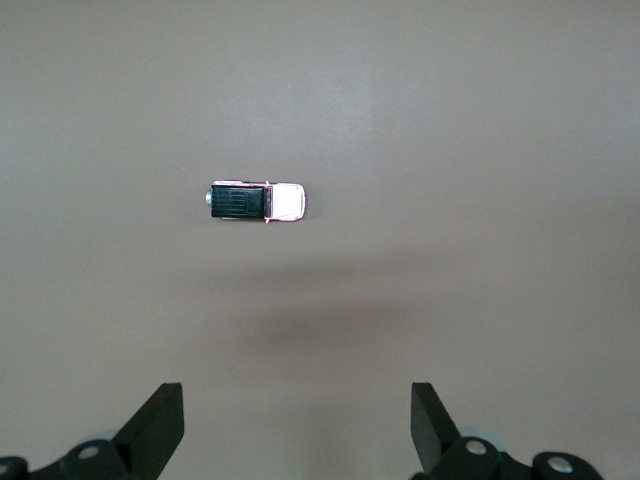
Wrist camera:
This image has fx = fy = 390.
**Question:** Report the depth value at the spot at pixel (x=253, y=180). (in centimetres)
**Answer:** Roughly 54.8 cm.

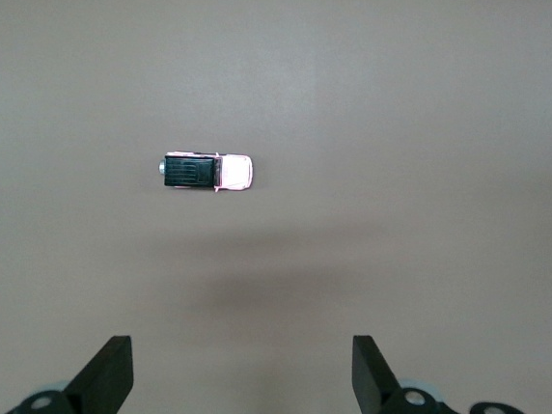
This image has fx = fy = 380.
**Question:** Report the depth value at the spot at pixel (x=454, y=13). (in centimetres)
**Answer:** Roughly 53.4 cm.

